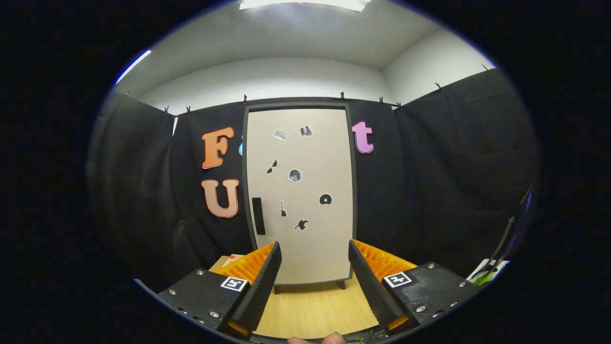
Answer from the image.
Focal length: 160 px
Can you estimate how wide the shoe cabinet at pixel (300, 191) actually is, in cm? 32 centimetres
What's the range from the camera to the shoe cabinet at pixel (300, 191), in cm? 44 centimetres
